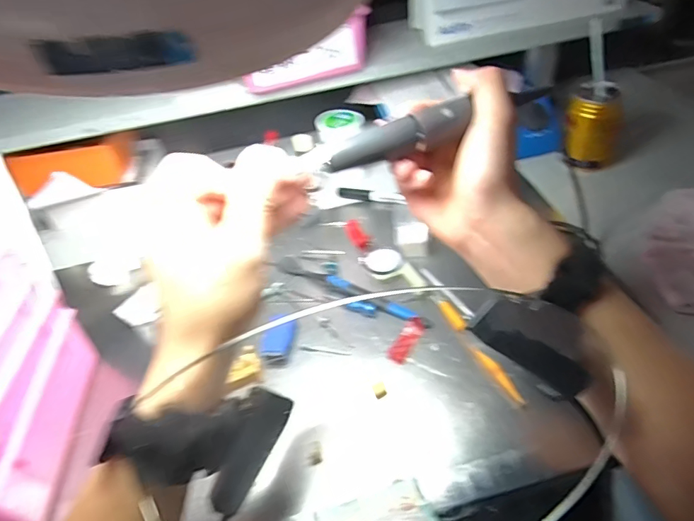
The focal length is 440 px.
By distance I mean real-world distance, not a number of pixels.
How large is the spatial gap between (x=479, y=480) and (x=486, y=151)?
8.84 inches

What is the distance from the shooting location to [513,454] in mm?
308

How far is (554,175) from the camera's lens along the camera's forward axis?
20.18 inches

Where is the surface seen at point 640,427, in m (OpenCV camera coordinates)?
(0.172, 0.098, 0.246)

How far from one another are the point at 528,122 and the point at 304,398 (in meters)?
0.45

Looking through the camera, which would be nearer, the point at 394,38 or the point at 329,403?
the point at 329,403

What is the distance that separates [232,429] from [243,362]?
0.12m

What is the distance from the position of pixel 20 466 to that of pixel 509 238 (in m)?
0.35

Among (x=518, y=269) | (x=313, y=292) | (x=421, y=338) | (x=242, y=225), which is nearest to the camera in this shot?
(x=242, y=225)

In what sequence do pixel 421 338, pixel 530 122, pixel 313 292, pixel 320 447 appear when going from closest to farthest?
pixel 320 447
pixel 421 338
pixel 313 292
pixel 530 122

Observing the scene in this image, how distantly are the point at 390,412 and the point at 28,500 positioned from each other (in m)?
0.25

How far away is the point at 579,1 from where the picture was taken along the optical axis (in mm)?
537

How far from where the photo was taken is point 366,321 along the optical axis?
419 mm

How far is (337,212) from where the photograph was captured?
0.59 meters

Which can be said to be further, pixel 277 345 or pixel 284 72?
pixel 284 72

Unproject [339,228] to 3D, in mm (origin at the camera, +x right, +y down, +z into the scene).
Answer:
(-8, -37, 531)

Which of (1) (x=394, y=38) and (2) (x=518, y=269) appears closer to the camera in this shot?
(2) (x=518, y=269)

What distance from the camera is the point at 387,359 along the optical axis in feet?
1.26

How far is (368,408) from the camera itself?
356 millimetres

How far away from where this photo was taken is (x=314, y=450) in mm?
336

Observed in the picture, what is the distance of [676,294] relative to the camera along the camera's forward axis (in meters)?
0.38

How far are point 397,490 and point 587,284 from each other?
0.612 feet

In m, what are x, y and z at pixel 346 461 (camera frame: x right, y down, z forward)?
(0.000, 0.149, 0.328)
